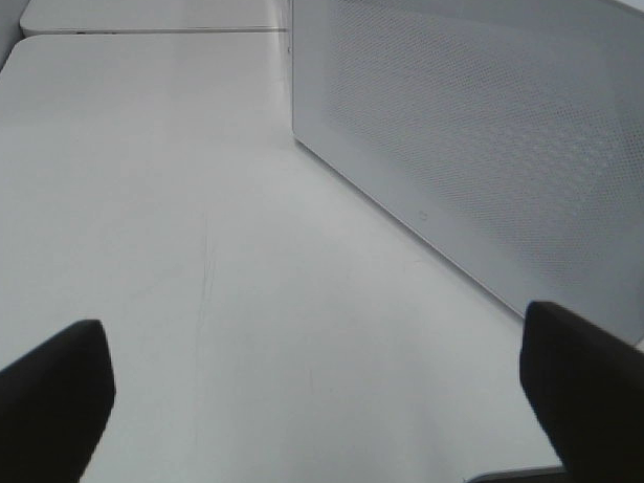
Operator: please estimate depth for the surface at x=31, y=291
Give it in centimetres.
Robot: Approx. 44 cm.
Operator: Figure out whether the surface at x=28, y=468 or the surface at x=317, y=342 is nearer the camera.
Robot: The surface at x=28, y=468.
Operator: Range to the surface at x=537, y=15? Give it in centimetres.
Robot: Approx. 29 cm.
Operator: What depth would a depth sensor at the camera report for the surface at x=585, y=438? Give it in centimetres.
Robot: Approx. 10 cm.
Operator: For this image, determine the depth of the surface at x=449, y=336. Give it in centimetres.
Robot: Approx. 42 cm.
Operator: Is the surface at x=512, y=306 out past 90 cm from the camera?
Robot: No.
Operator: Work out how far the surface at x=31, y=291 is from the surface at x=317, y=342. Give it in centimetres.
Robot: Approx. 25 cm.
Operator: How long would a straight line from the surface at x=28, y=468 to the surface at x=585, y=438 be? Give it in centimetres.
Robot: Approx. 10 cm.
